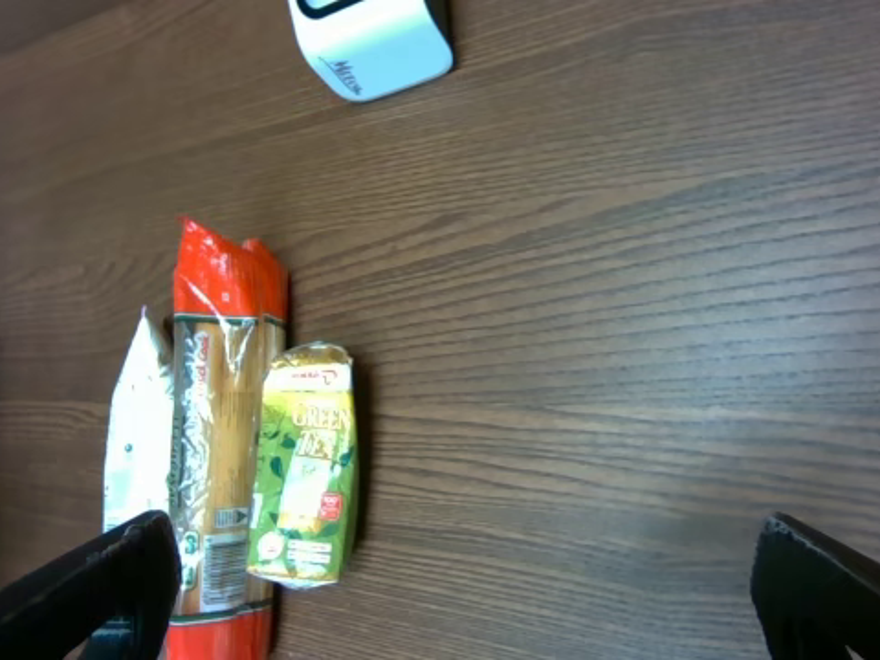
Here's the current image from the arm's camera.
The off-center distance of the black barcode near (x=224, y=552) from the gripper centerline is 144 mm to the left.
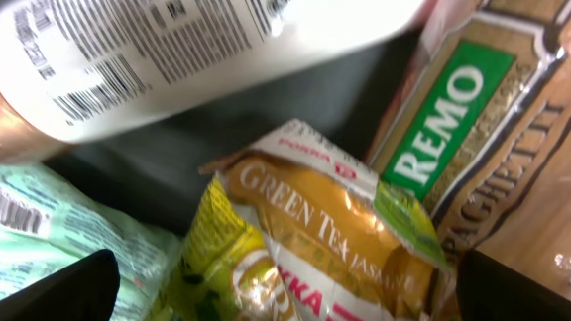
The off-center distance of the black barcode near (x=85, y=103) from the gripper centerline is 59 mm to the left.
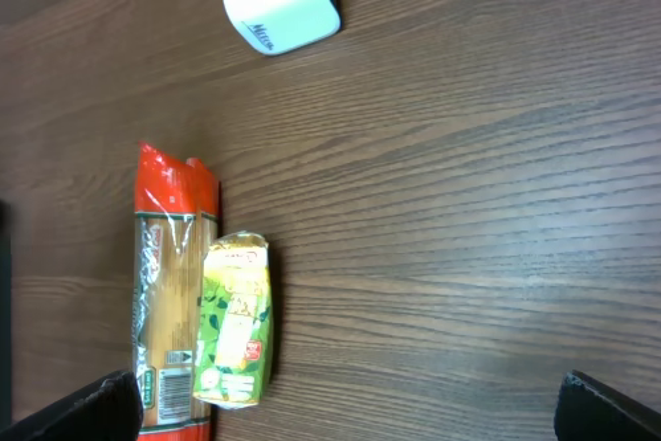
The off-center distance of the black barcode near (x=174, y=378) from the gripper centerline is 144 mm to the left.
